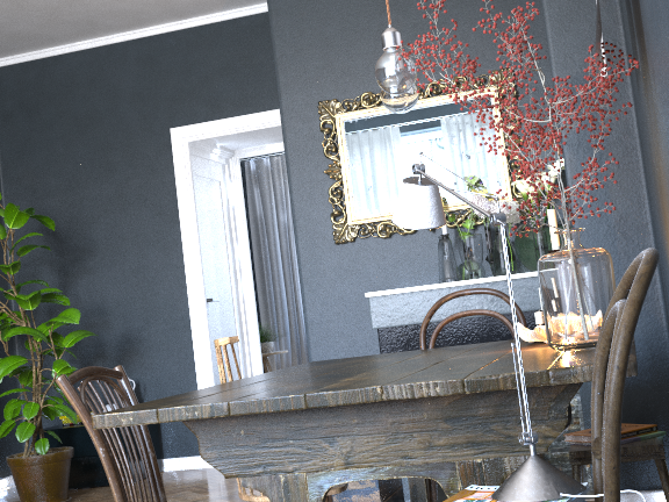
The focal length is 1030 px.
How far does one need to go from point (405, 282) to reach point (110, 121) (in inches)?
111

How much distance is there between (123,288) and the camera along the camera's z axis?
705cm

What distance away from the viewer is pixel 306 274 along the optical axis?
5.50m

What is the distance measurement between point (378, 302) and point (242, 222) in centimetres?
321

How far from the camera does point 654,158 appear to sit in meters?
2.99

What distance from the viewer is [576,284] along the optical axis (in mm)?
2406

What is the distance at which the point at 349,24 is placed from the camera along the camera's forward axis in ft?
18.0

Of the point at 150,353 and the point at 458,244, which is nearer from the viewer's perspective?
the point at 458,244

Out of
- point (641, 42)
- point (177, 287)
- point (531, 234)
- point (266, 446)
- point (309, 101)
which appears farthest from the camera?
point (177, 287)

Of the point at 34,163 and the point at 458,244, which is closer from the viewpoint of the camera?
the point at 458,244

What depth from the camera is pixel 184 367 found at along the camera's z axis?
6911 mm

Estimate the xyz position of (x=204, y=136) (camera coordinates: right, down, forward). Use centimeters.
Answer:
(-87, -77, 690)

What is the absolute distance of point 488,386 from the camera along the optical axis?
1.97m

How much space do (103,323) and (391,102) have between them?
4.61 m

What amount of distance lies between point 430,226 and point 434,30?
11.1 ft

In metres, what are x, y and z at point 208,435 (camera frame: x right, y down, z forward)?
(-0.28, 0.41, 2.31)

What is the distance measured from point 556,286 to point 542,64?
300 centimetres

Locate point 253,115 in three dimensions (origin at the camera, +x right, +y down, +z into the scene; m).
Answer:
(-0.53, -0.90, 6.79)

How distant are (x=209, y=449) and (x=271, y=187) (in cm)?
943

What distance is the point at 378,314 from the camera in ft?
15.6

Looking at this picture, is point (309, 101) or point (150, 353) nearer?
point (309, 101)

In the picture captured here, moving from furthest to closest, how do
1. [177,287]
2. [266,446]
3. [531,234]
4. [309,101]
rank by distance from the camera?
[177,287]
[309,101]
[531,234]
[266,446]

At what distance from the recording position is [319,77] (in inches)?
217
